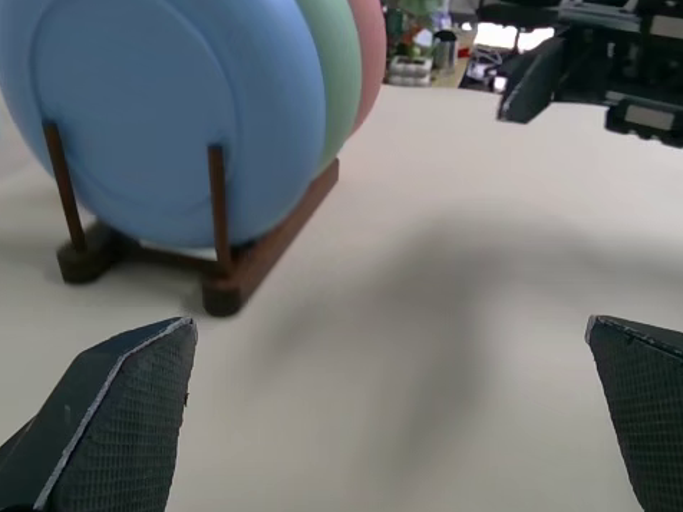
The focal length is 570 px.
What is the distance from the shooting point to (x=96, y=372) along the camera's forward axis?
0.071 metres

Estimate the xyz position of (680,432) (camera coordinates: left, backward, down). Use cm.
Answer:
(-4.5, -7.4, 2.4)

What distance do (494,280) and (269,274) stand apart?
14.2cm

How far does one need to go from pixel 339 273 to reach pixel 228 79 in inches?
5.51

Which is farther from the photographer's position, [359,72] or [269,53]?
[359,72]

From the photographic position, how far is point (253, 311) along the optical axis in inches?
12.55

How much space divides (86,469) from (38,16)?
282 millimetres

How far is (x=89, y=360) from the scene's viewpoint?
7.4cm

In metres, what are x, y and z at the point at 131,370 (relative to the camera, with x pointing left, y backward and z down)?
(0.028, -0.074, 0.015)

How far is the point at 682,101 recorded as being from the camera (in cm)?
24.8

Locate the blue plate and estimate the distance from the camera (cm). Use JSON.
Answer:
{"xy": [162, 89], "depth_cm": 28.0}

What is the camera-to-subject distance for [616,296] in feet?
1.148

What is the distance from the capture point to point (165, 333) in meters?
0.086

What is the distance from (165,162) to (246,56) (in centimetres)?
7.7

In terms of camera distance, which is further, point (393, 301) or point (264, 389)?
point (393, 301)

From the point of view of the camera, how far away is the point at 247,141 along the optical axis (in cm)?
28.7

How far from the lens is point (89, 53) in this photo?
281 mm

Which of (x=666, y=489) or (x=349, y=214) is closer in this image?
(x=666, y=489)
